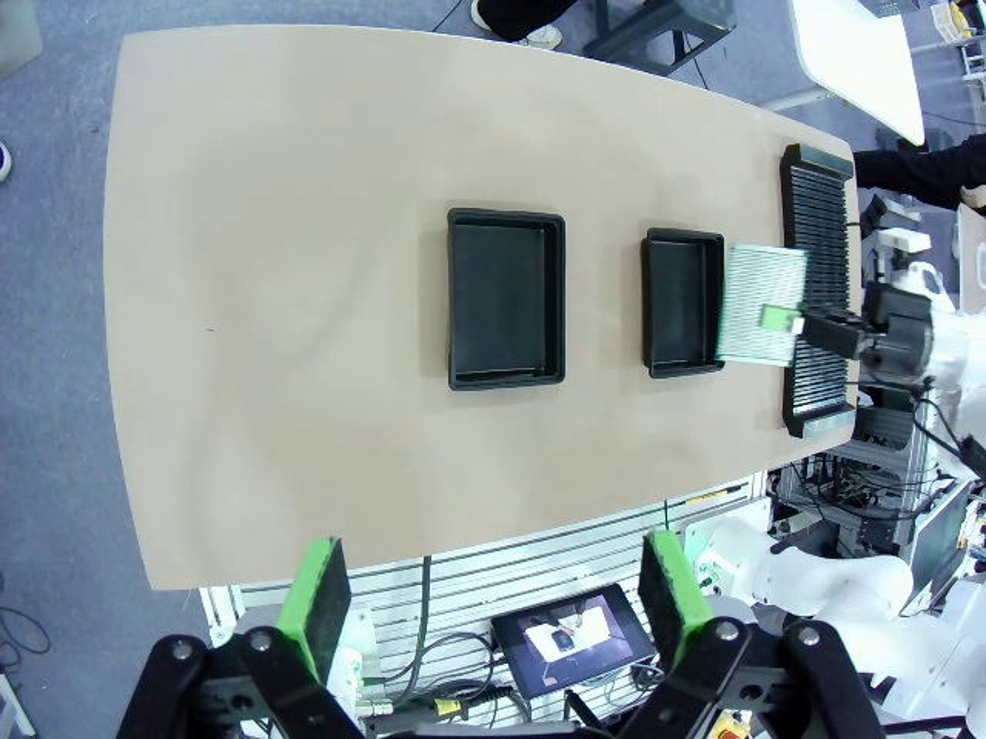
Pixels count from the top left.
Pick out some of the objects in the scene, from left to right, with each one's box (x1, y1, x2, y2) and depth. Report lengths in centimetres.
1. white table: [202, 473, 770, 728], 81.1 cm
2. black plastic tray: [448, 209, 564, 390], 62.2 cm
3. tablet computer: [491, 585, 655, 699], 81.8 cm
4. black plastic tray: [641, 229, 724, 379], 71.4 cm
5. white table: [761, 0, 924, 145], 87.5 cm
6. black slotted rack: [781, 145, 855, 439], 79.1 cm
7. dark gray stool: [875, 126, 955, 152], 220.6 cm

